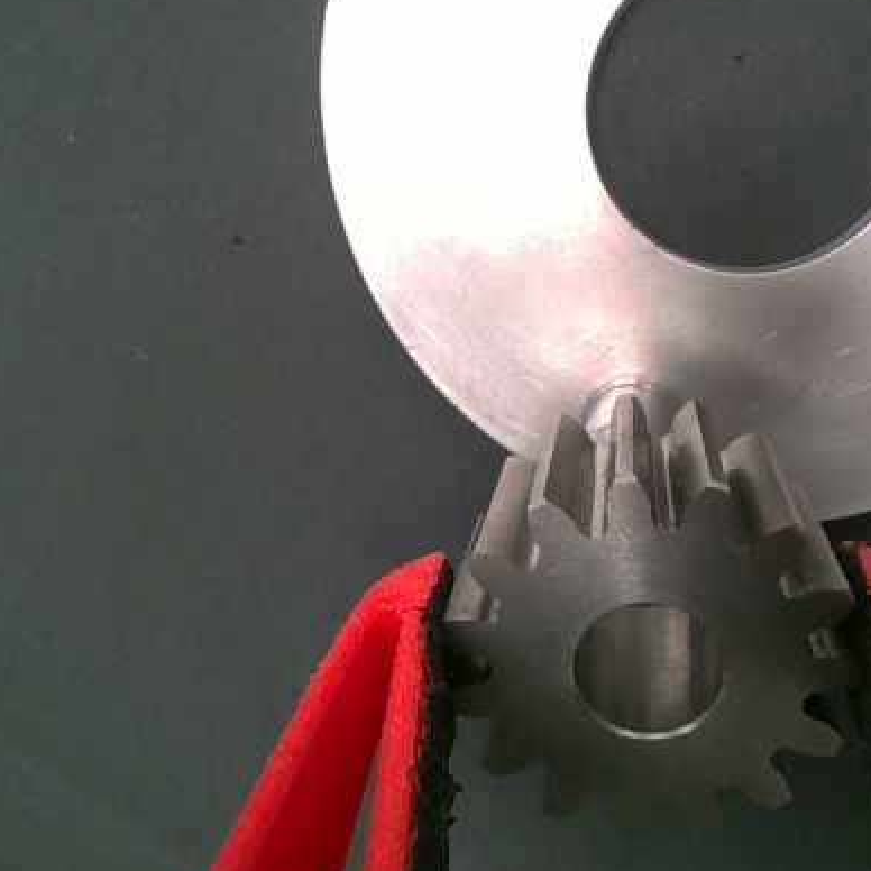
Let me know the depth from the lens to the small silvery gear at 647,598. I'd estimate 0.08 m.
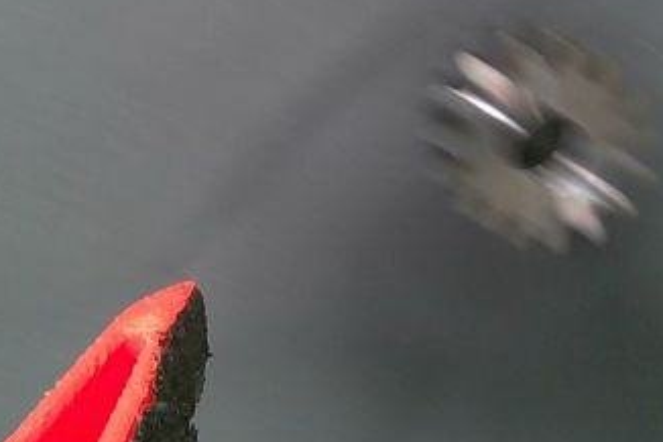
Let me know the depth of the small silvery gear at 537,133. I'd estimate 0.18 m.
